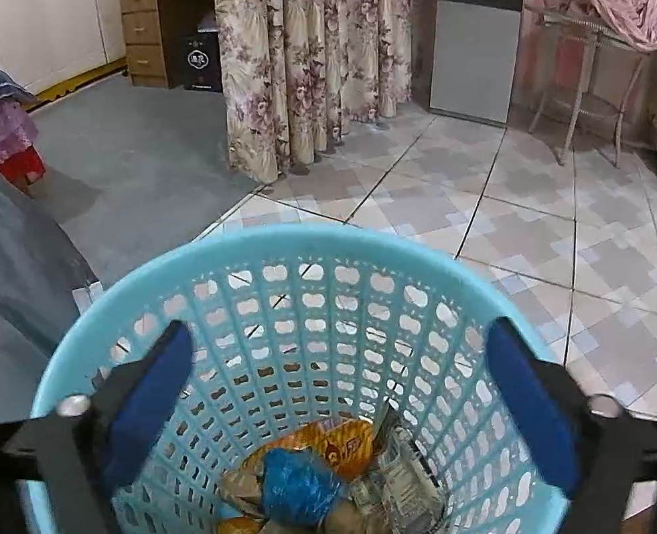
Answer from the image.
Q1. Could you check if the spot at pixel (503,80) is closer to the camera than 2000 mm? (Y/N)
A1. Y

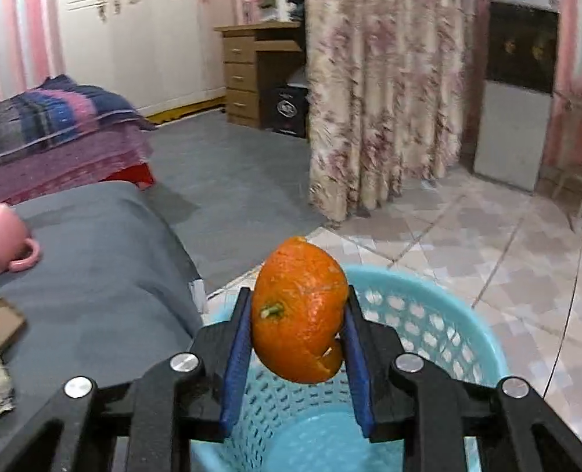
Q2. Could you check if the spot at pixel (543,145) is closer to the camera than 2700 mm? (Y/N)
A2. Y

